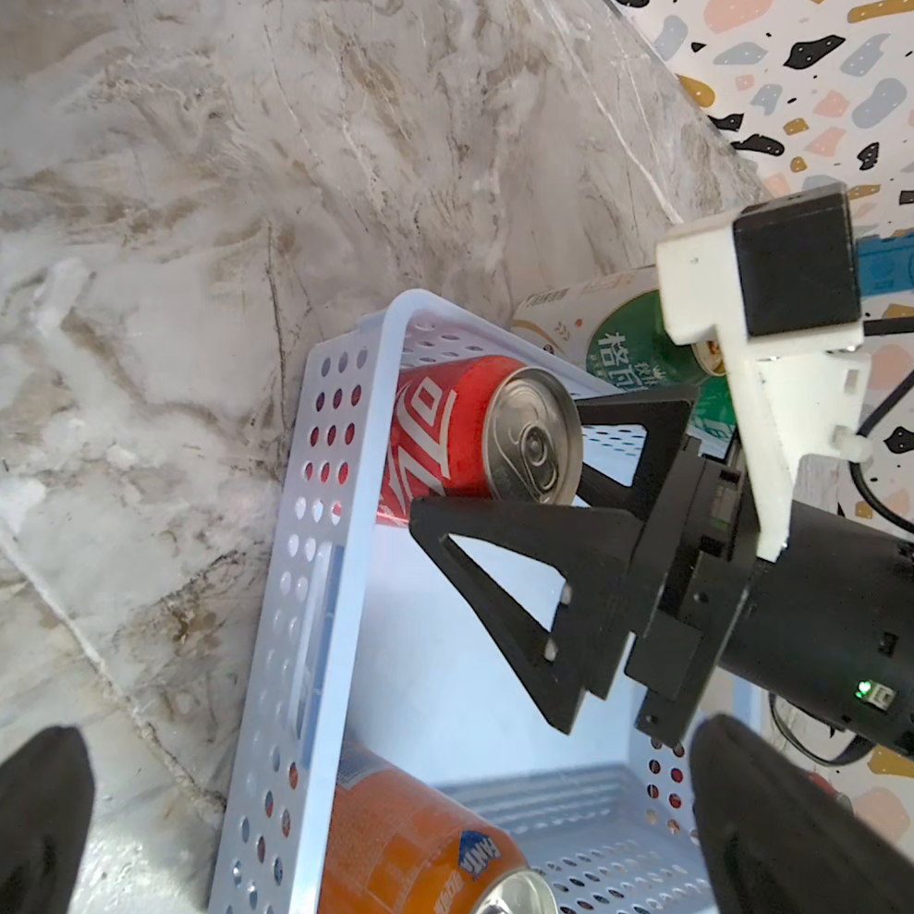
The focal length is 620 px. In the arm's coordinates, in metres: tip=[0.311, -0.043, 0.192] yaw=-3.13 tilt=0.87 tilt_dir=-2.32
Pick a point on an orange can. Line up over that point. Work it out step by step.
Orange can: at (413, 860)
Going straight down, the gripper lands at: (87, 592)
Offset right in the picture ≈ 0.085 m
Offset up in the picture ≈ -0.081 m
Picture right, in the arm's axes = (cos(yaw), sin(yaw)) = (cos(-3.13), sin(-3.13)) = (-1.000, -0.012)
Picture up, in the arm's axes = (-sin(yaw), cos(yaw)) = (0.012, -1.000)
Move = offset right × picture right + offset up × picture up = 0.085 × (-1.000, -0.012) + (-0.081) × (0.012, -1.000) = (-0.086, 0.080) m
Goal = tip + move = (0.311, -0.043) + (-0.086, 0.080) = (0.225, 0.037) m
Length of the move = √((-0.086)² + 0.080²) = 0.117 m
Already lined up (within 0.02 m)? 0.117 ≥ 0.02, so no
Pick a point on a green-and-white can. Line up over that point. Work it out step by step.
Green-and-white can: at (627, 341)
Going straight down, the gripper lands at: (87, 592)
Offset right in the picture ≈ 0.229 m
Offset up in the picture ≈ 0.104 m
Picture right, in the arm's axes = (cos(yaw), sin(yaw)) = (cos(-3.13), sin(-3.13)) = (-1.000, -0.012)
Picture up, in the arm's axes = (-sin(yaw), cos(yaw)) = (0.012, -1.000)
Move = offset right × picture right + offset up × picture up = 0.229 × (-1.000, -0.012) + 0.104 × (0.012, -1.000) = (-0.228, -0.107) m
Goal = tip + move = (0.311, -0.043) + (-0.228, -0.107) = (0.083, -0.150) m
Length of the move = √((-0.228)² + (-0.107)²) = 0.252 m
Already lined up (within 0.02 m)? 0.252 ≥ 0.02, so no
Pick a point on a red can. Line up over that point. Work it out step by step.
Red can: at (472, 435)
Going straight down, the gripper lands at: (87, 592)
Offset right in the picture ≈ 0.090 m
Offset up in the picture ≈ 0.052 m
Picture right, in the arm's axes = (cos(yaw), sin(yaw)) = (cos(-3.13), sin(-3.13)) = (-1.000, -0.012)
Picture up, in the arm's axes = (-sin(yaw), cos(yaw)) = (0.012, -1.000)
Move = offset right × picture right + offset up × picture up = 0.090 × (-1.000, -0.012) + 0.052 × (0.012, -1.000) = (-0.089, -0.053) m
Goal = tip + move = (0.311, -0.043) + (-0.089, -0.053) = (0.222, -0.096) m
Length of the move = √((-0.089)² + (-0.053)²) = 0.104 m
Already lined up (within 0.02 m)? 0.104 ≥ 0.02, so no
